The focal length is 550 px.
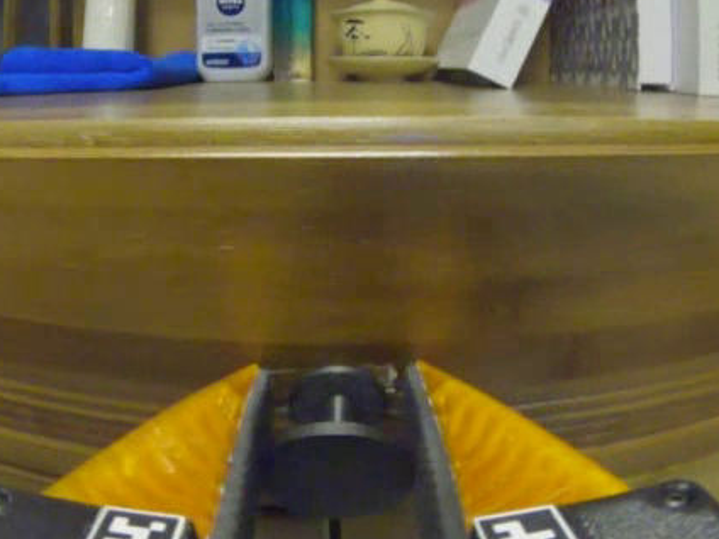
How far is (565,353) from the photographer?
0.155 metres

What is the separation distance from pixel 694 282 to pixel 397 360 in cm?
9.4

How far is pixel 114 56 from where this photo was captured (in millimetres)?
301

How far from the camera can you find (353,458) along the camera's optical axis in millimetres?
111

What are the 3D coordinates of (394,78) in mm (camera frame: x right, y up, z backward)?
(26, 160, -379)

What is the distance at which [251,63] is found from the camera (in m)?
0.397

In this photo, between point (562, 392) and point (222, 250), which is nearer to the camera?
point (222, 250)

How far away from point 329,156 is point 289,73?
33.4 centimetres

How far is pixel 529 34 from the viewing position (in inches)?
10.74

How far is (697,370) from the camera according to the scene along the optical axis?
6.46 inches

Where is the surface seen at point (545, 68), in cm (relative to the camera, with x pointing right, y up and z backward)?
(17.1, 20.1, -44.2)

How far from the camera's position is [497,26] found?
10.75 inches

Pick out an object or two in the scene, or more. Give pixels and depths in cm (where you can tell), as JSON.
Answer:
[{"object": "broad brown wooden countertop", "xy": [346, 122]}, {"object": "dark round knob", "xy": [329, 446], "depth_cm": 11.0}, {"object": "folded blue cloth", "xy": [75, 72], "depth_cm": 30.1}, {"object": "slim teal canister", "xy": [292, 9], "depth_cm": 39.4}, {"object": "small pale lidded ceramic cup", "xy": [379, 27], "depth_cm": 35.4}]

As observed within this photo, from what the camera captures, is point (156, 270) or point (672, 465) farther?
point (672, 465)

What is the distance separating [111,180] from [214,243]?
32 mm

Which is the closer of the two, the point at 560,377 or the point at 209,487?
the point at 209,487

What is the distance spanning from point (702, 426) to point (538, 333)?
0.351ft

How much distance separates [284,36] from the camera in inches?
15.97
